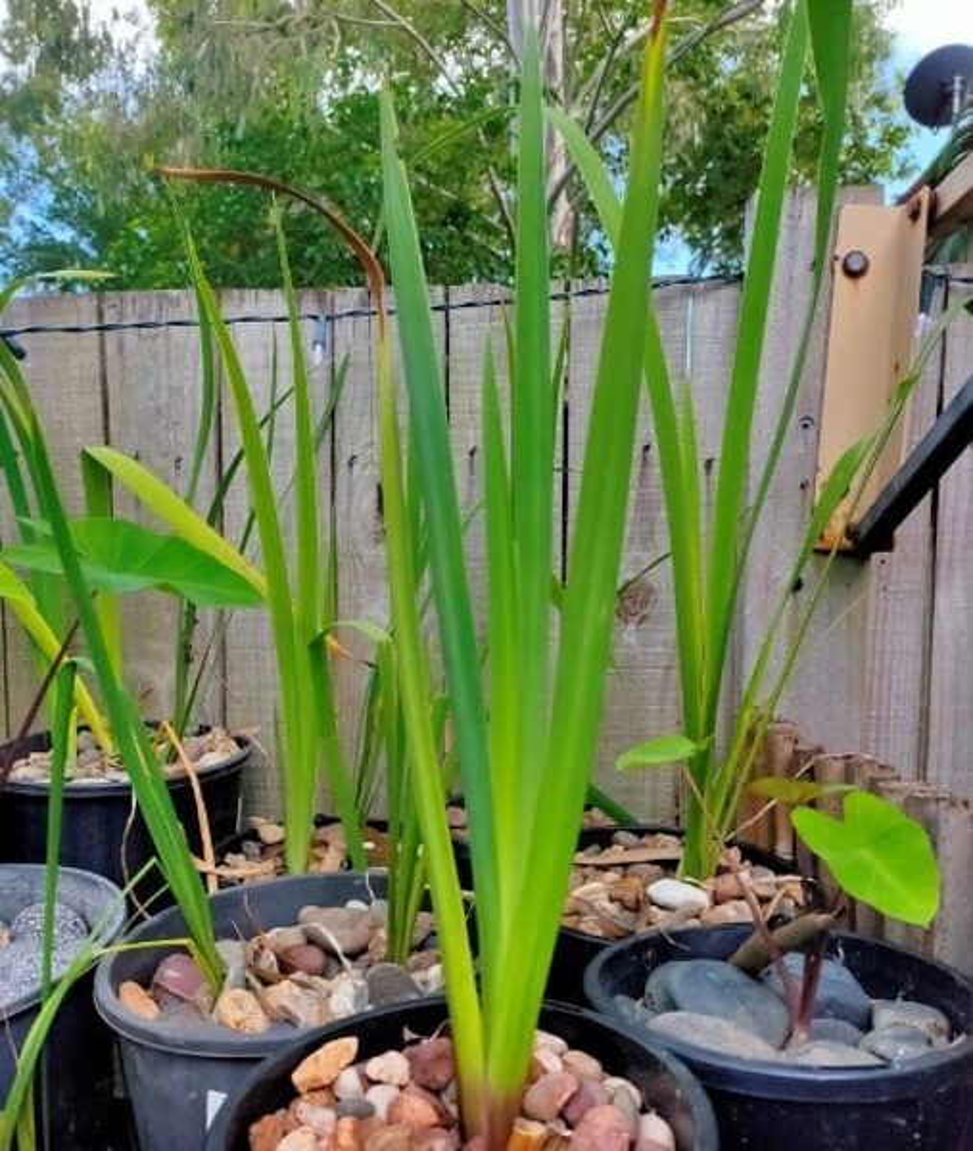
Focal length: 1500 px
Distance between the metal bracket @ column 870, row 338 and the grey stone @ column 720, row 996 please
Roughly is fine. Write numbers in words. Fifty-three centimetres.
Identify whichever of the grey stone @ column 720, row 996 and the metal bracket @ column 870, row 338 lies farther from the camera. The metal bracket.
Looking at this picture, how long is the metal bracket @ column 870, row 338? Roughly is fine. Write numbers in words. Twenty-five centimetres.
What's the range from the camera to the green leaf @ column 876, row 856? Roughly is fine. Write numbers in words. Sixty centimetres.
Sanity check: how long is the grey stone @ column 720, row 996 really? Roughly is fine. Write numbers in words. Seven centimetres.
